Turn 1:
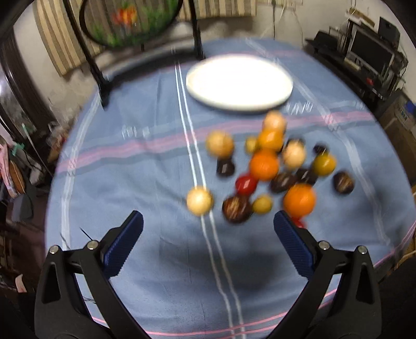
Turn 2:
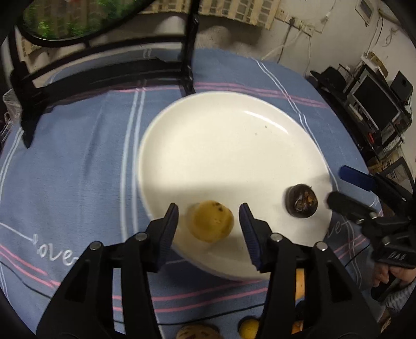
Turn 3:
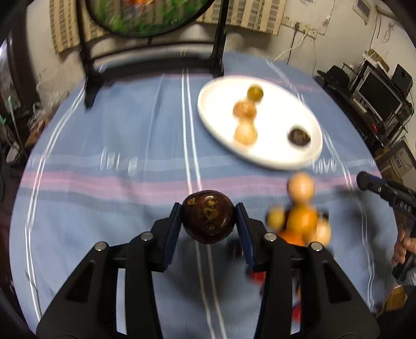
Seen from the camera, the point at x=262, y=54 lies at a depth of eighty-eight centimetres.
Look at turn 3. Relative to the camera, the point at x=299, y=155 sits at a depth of twenty-five centimetres.
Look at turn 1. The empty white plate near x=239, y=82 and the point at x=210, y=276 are forty-one centimetres apart.
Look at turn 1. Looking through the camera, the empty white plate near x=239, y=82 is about thirty-seven centimetres away.
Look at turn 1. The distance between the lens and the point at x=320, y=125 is twenty-seven centimetres.
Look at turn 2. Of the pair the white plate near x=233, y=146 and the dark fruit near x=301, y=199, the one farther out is the white plate.
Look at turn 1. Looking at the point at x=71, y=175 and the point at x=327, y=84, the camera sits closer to the point at x=71, y=175.
